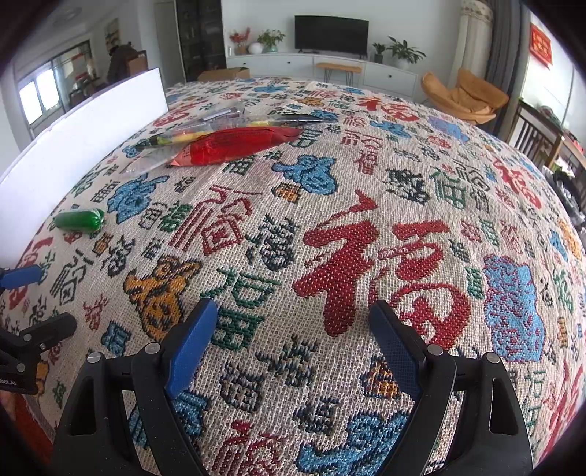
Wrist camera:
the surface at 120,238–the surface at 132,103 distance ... 11.2 in
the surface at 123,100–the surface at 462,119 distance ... 75.6 in
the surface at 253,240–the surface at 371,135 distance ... 8.2 in
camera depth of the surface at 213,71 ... 83.7 in
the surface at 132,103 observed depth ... 10.2 in
